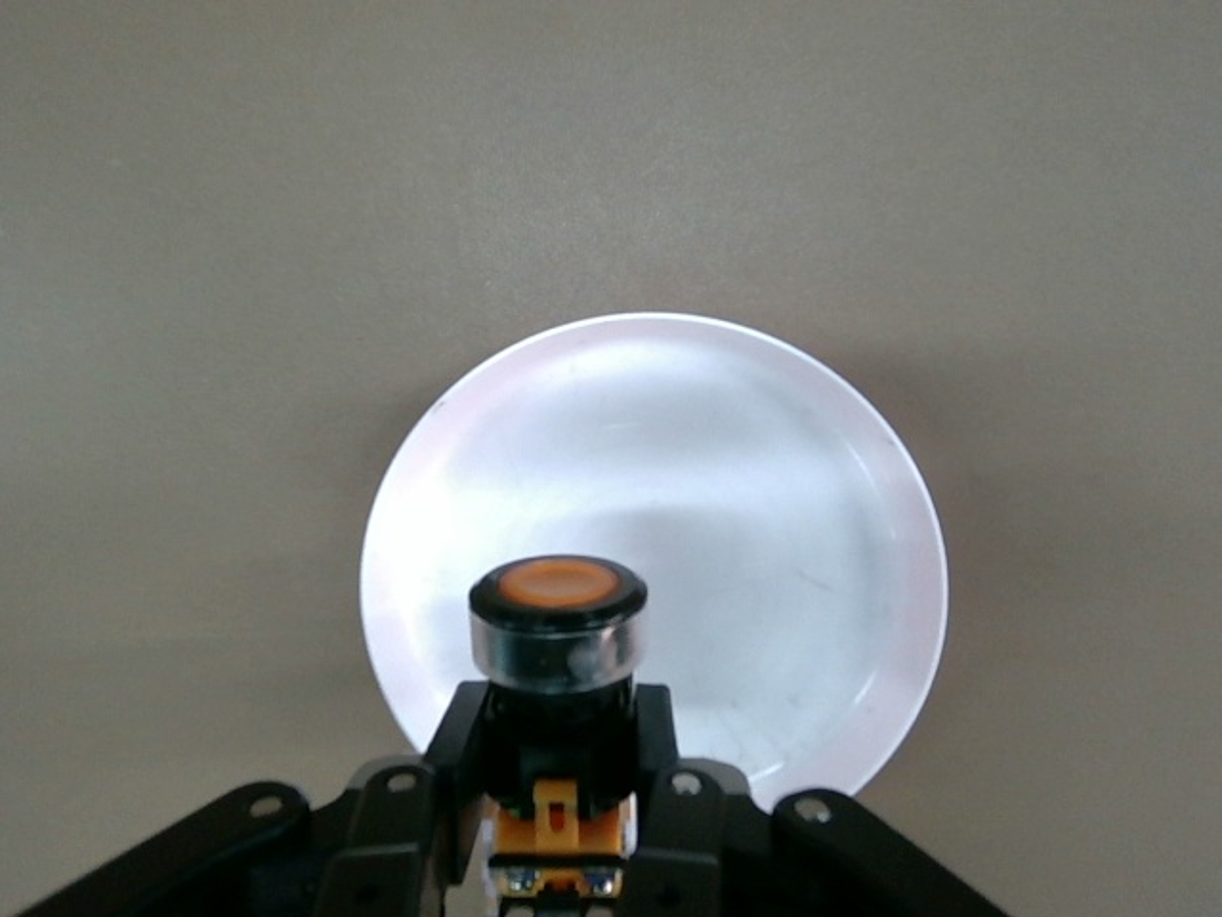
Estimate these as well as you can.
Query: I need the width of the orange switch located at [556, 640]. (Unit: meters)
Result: I'd put it at 0.031 meters.
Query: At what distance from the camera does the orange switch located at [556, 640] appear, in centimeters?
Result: About 13.1 centimeters.
